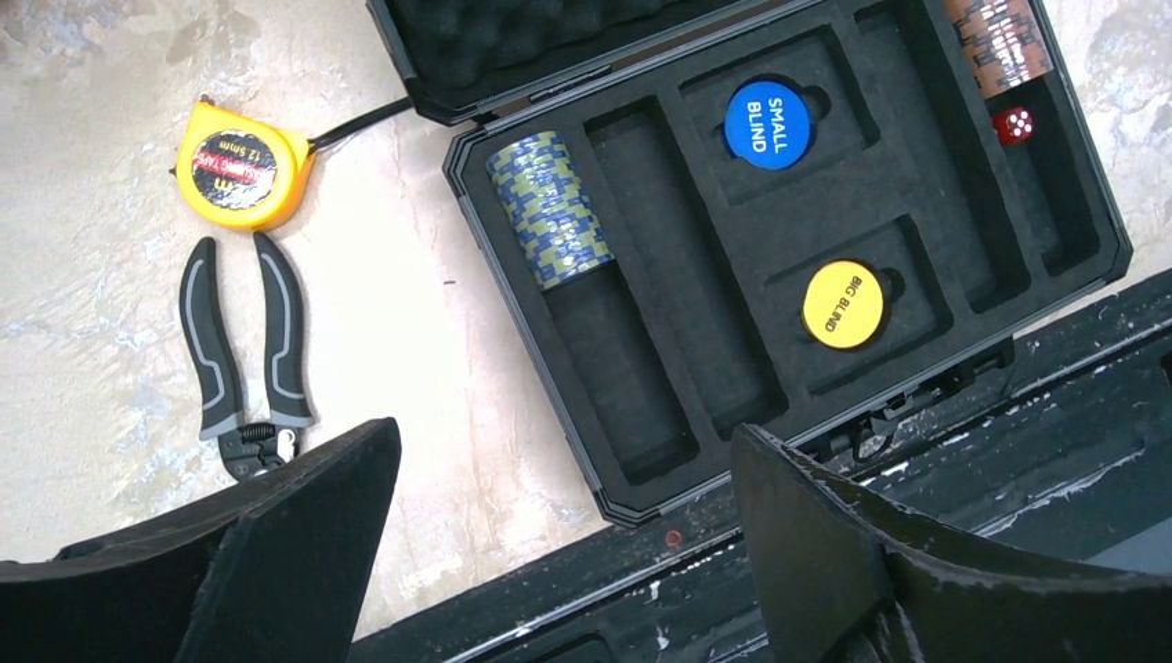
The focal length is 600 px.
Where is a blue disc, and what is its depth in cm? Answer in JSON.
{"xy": [767, 118], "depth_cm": 32.0}
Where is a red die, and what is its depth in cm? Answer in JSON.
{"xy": [1015, 120], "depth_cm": 32.9}
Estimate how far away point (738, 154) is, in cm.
31.8
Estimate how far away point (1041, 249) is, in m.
0.351
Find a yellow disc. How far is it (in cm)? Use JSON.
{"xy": [843, 293], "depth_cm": 32.9}
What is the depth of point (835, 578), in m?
0.084
